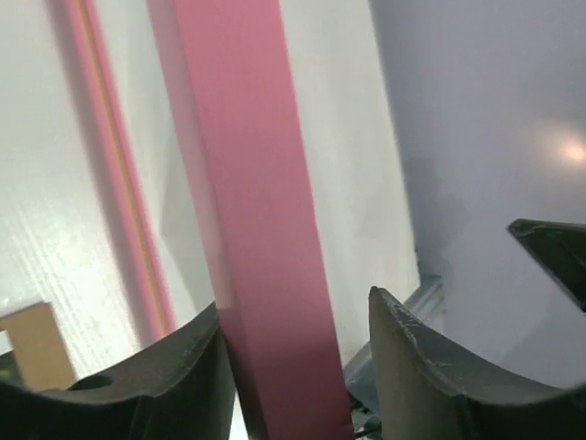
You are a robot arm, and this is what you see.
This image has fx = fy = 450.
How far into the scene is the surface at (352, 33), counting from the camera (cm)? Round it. About 63 cm from the camera.
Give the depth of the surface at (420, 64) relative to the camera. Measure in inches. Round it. The camera is 31 in from the surface at (420, 64).
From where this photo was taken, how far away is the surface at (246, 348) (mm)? The depth is 95 mm.
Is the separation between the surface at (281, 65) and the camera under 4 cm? No
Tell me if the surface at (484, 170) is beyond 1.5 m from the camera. No
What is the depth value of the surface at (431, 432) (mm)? The camera is 69 mm from the surface at (431, 432).
